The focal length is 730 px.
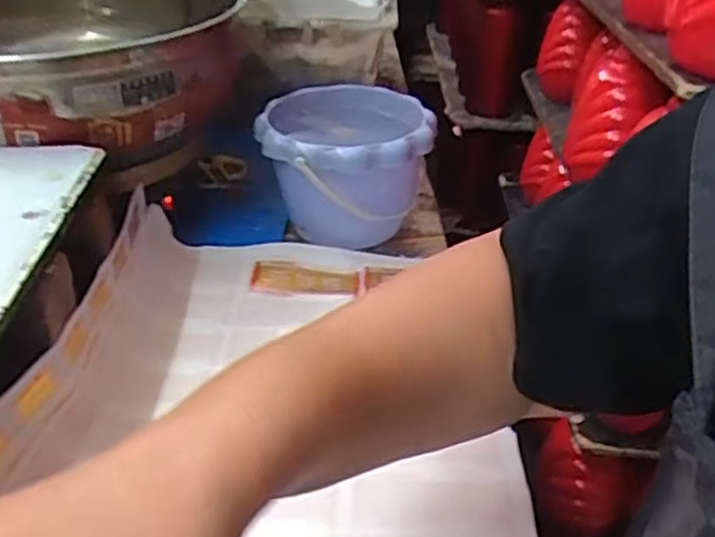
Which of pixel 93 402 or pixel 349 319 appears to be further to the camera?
pixel 93 402

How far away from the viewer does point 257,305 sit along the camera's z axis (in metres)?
0.615

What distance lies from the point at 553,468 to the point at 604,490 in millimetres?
70

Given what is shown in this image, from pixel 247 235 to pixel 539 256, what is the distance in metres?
0.425

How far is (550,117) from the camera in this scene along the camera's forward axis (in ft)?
3.423

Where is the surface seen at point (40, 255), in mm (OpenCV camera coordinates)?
(-186, -8, 428)

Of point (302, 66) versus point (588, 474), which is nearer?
point (588, 474)

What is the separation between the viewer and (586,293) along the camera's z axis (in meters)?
0.290

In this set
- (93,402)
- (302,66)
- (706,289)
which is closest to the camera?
(706,289)

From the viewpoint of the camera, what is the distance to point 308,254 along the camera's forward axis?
666 mm

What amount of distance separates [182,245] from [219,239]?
4.0 cm

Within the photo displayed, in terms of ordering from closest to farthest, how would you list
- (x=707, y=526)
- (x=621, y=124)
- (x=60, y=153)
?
(x=707, y=526)
(x=60, y=153)
(x=621, y=124)

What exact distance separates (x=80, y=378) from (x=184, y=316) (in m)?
0.128

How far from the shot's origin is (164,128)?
0.596 metres

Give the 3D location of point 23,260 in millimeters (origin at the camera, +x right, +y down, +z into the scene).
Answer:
(-190, -5, 415)

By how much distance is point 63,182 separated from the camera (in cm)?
48.8

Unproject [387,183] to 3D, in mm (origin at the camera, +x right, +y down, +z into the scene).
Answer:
(26, -73, 626)

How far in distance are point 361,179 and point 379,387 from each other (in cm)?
35.6

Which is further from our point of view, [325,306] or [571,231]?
[325,306]

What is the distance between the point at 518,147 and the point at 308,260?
0.815m

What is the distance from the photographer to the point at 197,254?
0.662 metres

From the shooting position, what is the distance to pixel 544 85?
1.033 metres

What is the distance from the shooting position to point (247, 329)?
589 mm
